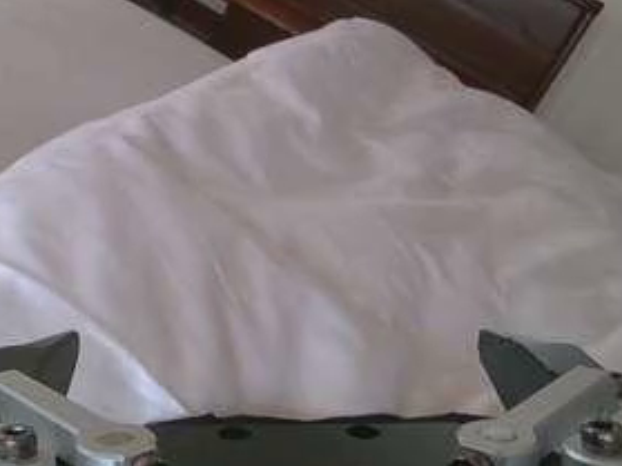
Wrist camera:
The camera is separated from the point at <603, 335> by 780mm.
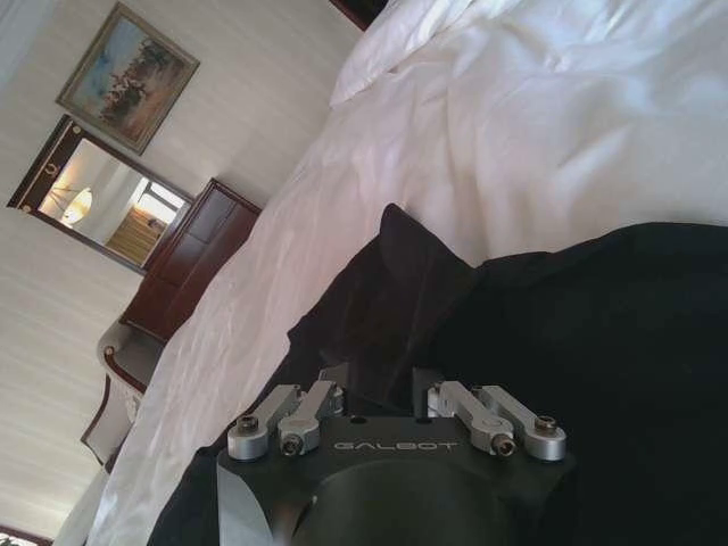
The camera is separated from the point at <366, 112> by 858mm.
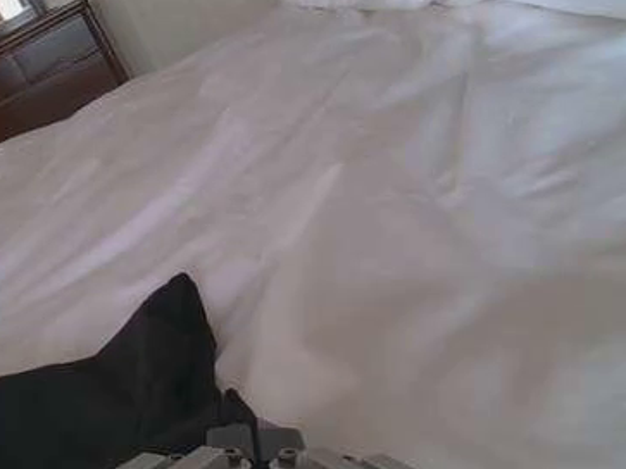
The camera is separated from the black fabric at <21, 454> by 300mm.
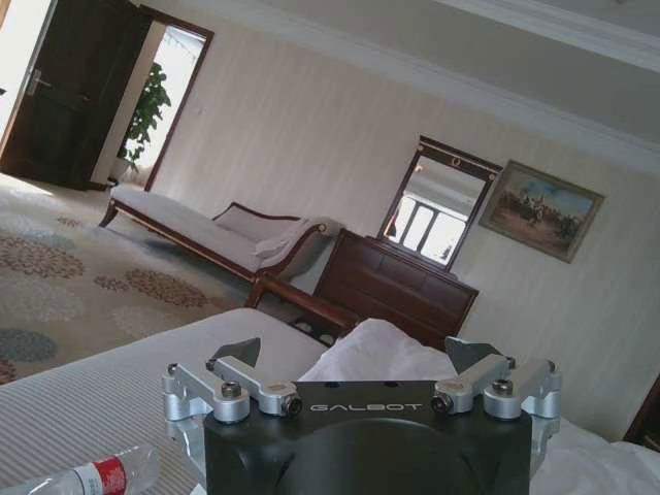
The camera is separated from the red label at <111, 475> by 554mm.
